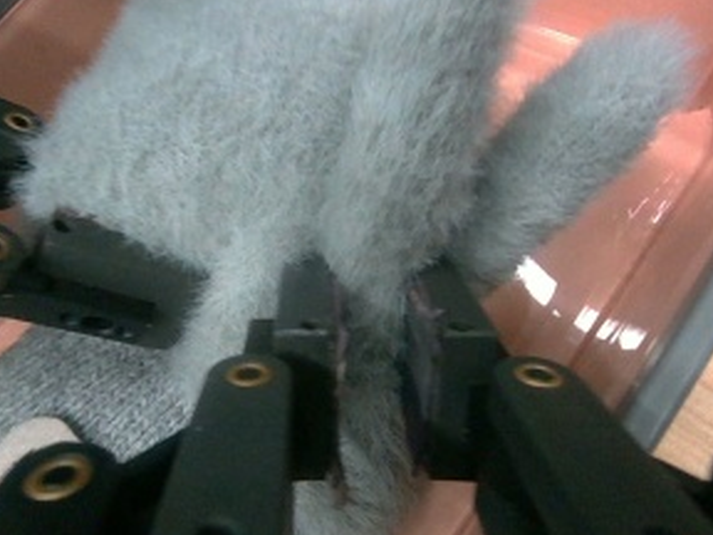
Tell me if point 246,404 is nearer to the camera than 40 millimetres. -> No
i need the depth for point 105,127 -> ~85 millimetres
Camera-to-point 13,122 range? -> ~101 millimetres
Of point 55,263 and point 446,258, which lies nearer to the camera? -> Point 55,263
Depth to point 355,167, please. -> ~90 millimetres
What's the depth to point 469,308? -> ~81 millimetres
